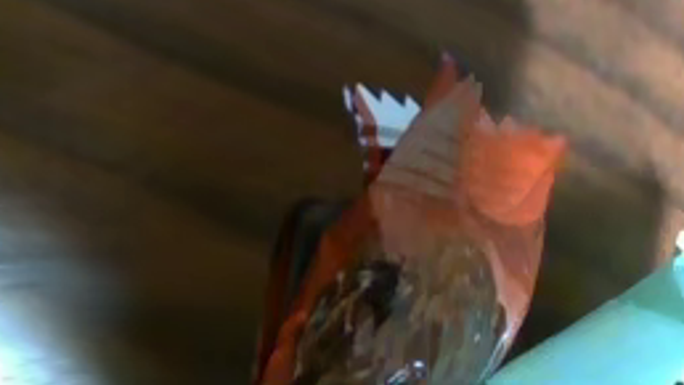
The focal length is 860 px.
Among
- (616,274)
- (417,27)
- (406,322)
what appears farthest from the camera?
(616,274)

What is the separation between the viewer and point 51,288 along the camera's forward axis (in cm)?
10.3

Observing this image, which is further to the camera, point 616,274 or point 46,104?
point 616,274

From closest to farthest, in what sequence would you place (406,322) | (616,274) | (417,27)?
(406,322)
(417,27)
(616,274)

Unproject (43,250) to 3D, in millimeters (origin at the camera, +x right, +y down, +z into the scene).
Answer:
(-35, 7, 101)

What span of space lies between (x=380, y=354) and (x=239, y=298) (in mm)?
32

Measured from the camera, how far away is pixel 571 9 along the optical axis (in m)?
0.119

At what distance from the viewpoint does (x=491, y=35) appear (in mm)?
115

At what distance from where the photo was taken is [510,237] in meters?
0.094

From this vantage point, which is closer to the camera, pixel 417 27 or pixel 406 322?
pixel 406 322

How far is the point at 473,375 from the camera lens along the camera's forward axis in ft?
0.298

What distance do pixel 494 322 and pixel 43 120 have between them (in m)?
0.054

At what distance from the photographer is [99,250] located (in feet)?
0.342

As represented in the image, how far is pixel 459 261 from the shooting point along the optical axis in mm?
91

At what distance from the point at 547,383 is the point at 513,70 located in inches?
1.69

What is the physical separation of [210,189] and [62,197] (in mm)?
18

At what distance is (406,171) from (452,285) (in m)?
0.013

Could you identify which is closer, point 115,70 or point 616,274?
point 115,70

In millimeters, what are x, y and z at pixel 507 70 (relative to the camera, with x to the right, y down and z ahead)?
(22, -16, 118)

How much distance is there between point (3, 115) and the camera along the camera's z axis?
0.095 metres

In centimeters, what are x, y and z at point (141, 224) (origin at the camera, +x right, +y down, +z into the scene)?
(-2.4, 0.4, 10.5)

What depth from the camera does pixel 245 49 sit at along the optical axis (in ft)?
0.338

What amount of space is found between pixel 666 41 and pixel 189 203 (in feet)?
0.237
